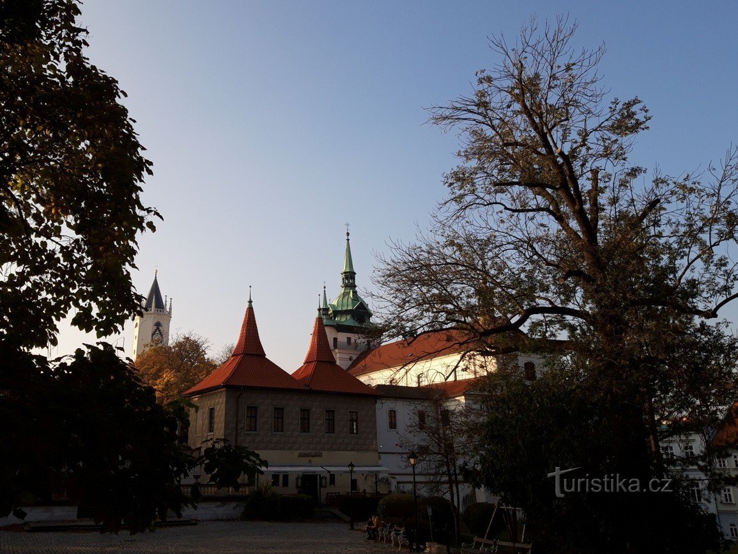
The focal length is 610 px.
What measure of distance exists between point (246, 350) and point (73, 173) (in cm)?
3193

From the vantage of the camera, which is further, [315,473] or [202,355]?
[202,355]

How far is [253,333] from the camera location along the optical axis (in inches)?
1592

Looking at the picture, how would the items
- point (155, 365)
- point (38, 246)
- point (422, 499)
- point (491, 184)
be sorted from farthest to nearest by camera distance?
1. point (155, 365)
2. point (422, 499)
3. point (491, 184)
4. point (38, 246)

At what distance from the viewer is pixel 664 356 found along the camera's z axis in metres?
12.5

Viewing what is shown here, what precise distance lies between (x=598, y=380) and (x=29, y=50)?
466 inches

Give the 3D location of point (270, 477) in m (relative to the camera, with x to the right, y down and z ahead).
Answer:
(-5.58, 11.35, 34.47)

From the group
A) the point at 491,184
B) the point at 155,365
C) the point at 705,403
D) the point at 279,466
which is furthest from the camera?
the point at 155,365

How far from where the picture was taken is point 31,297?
8164 mm

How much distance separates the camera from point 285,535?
22609 mm

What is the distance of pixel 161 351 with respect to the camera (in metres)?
49.8

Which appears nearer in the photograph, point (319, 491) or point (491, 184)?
point (491, 184)

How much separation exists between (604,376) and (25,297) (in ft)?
35.3

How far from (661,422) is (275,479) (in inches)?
1007

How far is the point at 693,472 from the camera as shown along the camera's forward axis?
42562mm

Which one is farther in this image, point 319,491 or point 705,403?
point 319,491

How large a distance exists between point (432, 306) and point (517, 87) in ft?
19.8

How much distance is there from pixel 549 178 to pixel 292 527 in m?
18.6

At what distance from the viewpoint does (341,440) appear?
3866cm

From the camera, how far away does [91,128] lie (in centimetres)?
830

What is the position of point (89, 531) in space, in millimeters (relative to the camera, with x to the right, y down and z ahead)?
(-10684, 9721, 23219)

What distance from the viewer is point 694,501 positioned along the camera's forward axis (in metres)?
13.3

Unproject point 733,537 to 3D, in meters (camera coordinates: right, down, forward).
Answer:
(23.83, 17.00, 39.72)
